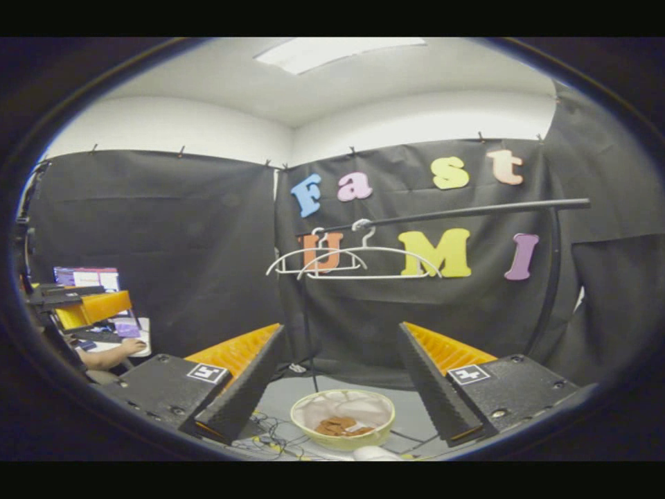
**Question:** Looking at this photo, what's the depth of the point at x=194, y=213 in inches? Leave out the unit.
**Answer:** 43.1

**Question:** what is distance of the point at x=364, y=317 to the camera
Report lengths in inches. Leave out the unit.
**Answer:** 48.1

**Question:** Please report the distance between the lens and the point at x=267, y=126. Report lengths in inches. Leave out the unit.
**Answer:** 67.3

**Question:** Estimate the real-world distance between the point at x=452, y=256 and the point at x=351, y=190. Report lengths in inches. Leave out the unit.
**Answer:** 27.6

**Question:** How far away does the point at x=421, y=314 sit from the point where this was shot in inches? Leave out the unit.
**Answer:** 40.1

